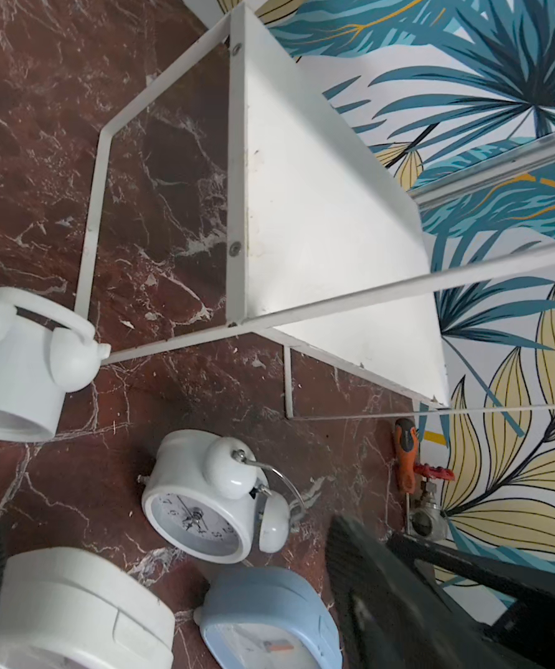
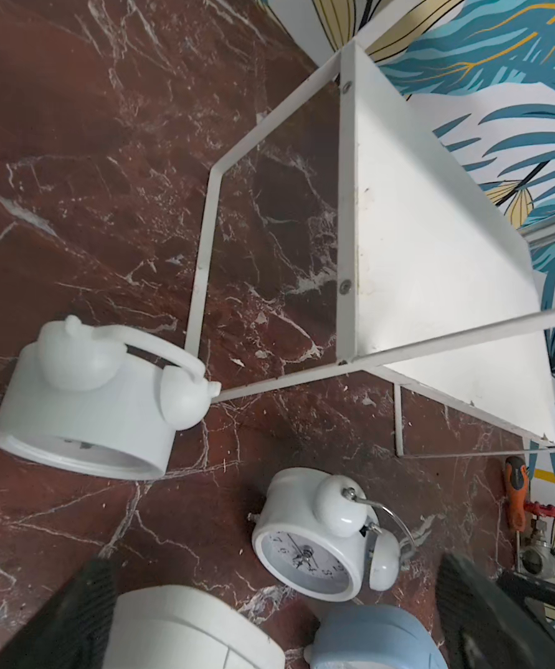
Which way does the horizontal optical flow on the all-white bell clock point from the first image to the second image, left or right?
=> Right.
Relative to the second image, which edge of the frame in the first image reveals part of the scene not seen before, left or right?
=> Right.
